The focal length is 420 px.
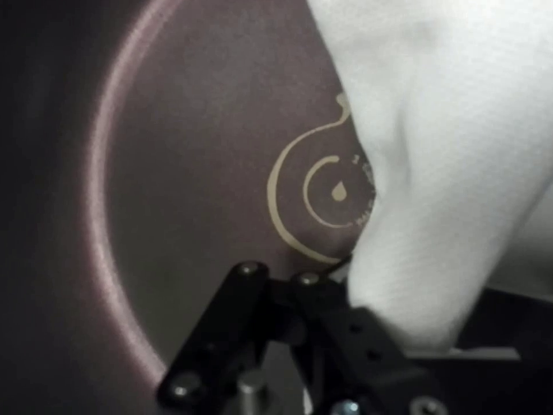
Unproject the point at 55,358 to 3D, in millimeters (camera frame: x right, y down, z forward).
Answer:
(-96, 66, 193)

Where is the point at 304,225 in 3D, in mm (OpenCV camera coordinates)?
(12, 7, 177)

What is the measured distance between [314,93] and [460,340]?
0.359 ft

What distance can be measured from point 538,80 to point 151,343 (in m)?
0.186

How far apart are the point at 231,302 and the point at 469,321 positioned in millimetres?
67

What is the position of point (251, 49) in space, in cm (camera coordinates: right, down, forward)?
(-1.0, -6.8, 18.2)

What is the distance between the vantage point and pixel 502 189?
9.5 cm

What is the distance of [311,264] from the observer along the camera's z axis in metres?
0.176

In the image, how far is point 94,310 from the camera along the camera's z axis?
20.5 centimetres

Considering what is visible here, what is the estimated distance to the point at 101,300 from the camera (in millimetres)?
206

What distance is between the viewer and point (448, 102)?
0.099m

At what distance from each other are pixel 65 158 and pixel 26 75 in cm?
3.9

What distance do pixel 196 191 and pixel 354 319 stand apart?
112 mm

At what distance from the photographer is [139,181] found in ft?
0.665

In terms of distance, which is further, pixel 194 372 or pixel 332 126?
pixel 332 126

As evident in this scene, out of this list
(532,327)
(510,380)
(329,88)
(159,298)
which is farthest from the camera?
(159,298)

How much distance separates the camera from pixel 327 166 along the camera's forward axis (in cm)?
17.3

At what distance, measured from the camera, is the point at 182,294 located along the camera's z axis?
196 mm

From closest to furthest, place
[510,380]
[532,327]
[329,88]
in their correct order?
[510,380], [532,327], [329,88]

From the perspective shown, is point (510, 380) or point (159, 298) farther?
point (159, 298)

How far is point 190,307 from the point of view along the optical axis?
0.195m

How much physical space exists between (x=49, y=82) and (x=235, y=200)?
0.102m
